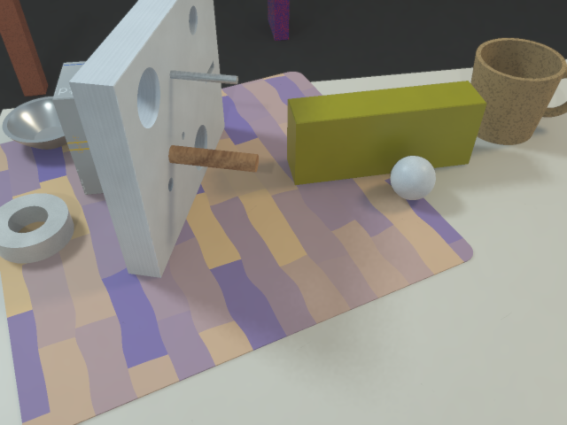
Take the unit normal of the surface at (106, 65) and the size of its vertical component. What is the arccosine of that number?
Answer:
0°.
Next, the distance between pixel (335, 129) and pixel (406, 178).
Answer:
7.5cm.
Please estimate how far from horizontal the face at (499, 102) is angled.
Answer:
85°.
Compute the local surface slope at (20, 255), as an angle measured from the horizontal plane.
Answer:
90°.
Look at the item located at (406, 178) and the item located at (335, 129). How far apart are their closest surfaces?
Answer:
1.1cm.
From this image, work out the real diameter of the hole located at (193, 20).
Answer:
2.3cm.
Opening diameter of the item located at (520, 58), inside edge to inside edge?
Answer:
7.6cm.
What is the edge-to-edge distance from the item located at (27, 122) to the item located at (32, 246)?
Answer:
6.9cm.
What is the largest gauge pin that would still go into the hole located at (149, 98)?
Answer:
4.1cm.
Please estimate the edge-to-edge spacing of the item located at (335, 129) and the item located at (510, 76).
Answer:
2.2cm.
